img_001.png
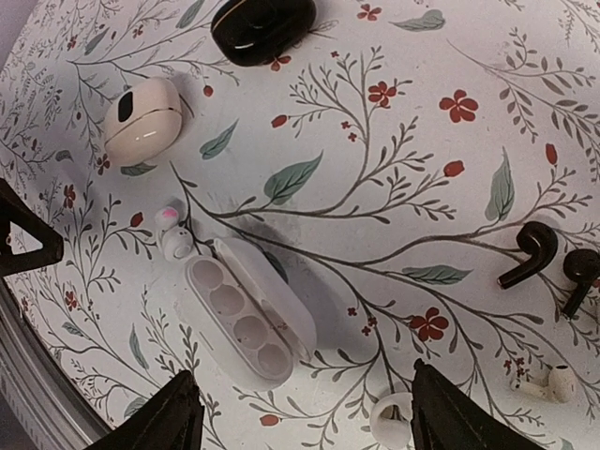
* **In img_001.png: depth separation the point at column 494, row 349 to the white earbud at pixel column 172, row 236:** 3.2 cm.
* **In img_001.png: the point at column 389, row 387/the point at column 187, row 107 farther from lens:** The point at column 187, row 107.
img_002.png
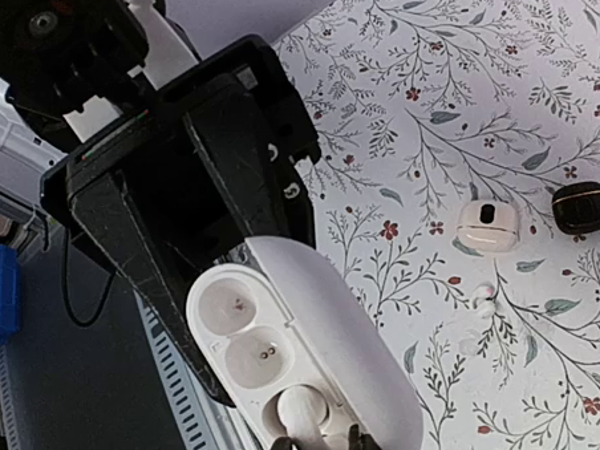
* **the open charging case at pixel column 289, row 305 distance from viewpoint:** 9.7 cm.
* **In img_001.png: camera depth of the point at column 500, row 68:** 11.8 cm.
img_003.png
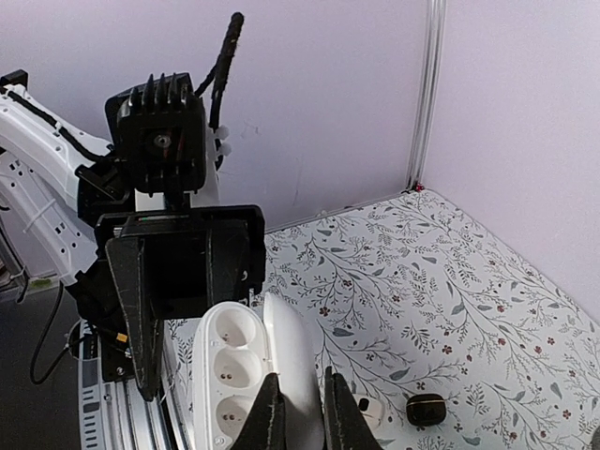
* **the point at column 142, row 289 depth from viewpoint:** 13.2 cm.
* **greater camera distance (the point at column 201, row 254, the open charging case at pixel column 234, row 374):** The point at column 201, row 254.
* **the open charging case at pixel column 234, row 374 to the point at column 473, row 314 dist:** 51.3 cm.
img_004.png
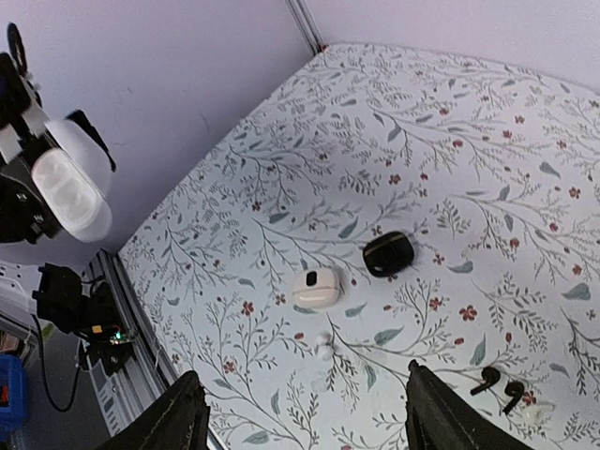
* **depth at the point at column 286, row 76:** 76.3 cm.
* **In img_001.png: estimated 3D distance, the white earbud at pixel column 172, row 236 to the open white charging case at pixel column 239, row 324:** 5.4 cm.
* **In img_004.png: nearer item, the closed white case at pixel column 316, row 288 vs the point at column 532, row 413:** The point at column 532, row 413.
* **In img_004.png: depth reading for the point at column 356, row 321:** 32.0 cm.
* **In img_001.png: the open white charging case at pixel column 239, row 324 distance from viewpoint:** 12.6 cm.
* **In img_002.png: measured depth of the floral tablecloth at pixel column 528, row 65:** 42.7 cm.
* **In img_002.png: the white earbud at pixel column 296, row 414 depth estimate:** 9.7 cm.
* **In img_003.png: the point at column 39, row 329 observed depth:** 42.9 cm.
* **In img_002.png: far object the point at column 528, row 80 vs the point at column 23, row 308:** The point at column 23, row 308.
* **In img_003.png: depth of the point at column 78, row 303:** 35.4 cm.
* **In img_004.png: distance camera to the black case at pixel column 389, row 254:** 32.2 cm.
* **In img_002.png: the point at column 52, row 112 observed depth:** 11.1 cm.
